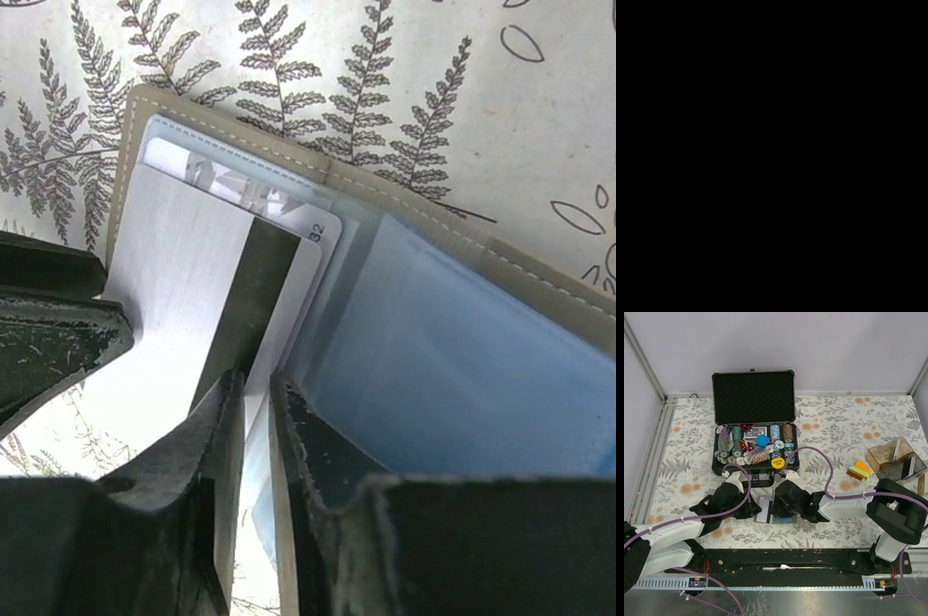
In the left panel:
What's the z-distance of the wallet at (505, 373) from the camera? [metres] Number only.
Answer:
0.115
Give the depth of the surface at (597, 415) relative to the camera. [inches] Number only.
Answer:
4.2
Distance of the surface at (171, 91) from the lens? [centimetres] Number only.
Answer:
14.6
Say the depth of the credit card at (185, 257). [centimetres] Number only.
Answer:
14.6
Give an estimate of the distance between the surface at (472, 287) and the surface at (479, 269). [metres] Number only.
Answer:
0.007
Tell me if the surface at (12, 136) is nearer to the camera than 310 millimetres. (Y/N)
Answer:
Y
